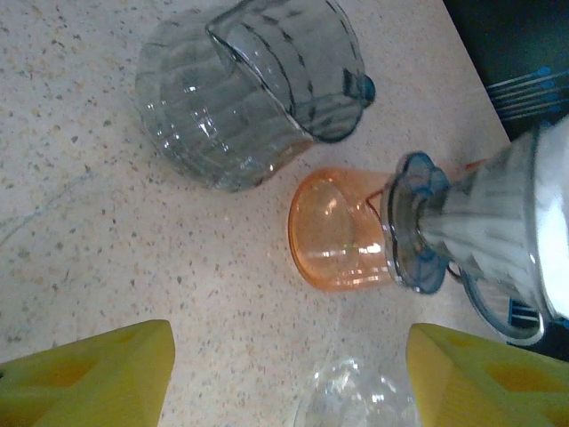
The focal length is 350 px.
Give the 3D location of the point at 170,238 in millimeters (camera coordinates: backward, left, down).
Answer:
(-206, 68, 15)

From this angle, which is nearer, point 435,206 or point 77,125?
point 77,125

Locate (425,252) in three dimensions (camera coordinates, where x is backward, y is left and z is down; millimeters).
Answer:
(-227, -93, 26)

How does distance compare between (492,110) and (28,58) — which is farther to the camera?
(492,110)

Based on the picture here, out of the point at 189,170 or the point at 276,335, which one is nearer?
the point at 189,170

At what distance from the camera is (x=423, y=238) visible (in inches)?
8.71

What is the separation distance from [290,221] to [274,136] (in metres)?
0.113

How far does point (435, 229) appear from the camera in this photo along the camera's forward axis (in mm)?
208

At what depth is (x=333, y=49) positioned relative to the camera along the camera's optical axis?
17.5 cm

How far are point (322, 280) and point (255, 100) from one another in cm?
16.9

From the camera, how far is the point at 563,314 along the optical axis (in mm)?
163

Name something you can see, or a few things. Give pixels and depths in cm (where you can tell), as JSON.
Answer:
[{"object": "grey ribbed glass dripper", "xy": [240, 89]}, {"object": "orange carafe", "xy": [342, 230]}, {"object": "bluish dripper", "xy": [418, 222], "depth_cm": 22.2}]

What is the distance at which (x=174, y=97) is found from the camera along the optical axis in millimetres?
170

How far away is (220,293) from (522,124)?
2.613 feet

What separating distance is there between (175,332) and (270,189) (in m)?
0.119

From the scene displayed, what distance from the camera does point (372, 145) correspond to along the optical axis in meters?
0.366

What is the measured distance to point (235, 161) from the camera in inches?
7.15

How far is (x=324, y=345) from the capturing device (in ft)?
0.983
